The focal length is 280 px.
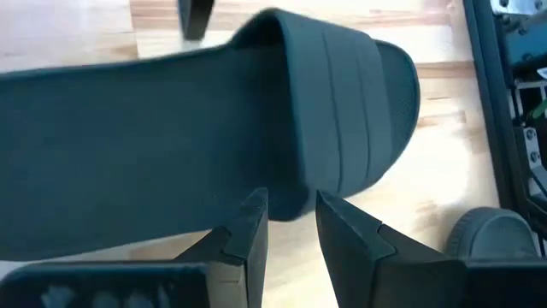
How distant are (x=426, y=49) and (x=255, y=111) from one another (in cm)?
17.0

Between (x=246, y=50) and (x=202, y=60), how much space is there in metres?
0.027

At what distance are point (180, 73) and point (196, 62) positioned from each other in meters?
0.011

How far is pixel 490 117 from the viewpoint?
0.254m

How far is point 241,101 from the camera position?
166 millimetres

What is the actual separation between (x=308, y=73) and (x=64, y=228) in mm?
140

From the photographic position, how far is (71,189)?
0.439ft

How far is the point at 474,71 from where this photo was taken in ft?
0.853

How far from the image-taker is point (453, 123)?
0.243 m

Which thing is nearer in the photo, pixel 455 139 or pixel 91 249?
pixel 91 249

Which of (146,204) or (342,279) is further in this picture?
(146,204)

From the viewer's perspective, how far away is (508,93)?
242 millimetres

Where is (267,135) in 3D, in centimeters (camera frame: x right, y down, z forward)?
(-0.3, -1.0, 16.9)

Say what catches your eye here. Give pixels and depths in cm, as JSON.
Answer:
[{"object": "strap", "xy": [343, 111], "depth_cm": 14.1}, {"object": "slide", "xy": [171, 128], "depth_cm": 15.2}]

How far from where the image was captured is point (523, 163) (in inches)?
9.47

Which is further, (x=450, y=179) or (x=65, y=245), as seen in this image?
(x=450, y=179)

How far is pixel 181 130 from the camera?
15.4 centimetres

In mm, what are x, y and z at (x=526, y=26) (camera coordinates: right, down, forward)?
(197, -97, 213)
